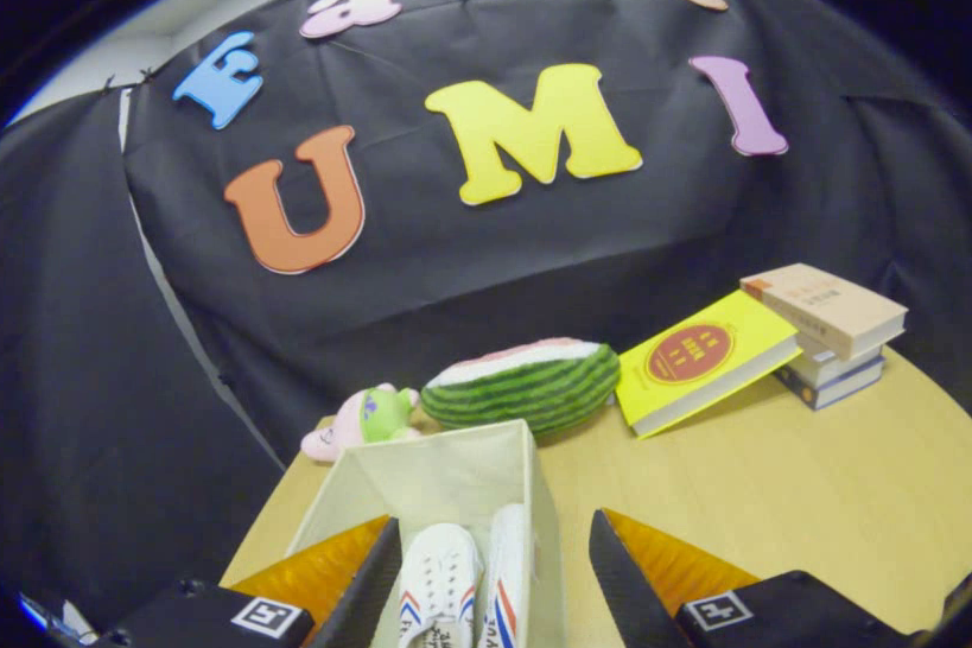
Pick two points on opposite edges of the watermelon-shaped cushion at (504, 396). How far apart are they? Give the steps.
Actual size ~ 28.0 cm
Edge pixels: (431, 416), (618, 367)
Size in pixels = sqrt((618 - 431)**2 + (416 - 367)**2) = 193 px
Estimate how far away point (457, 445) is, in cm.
33.5
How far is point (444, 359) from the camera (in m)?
0.816
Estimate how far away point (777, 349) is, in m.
0.398
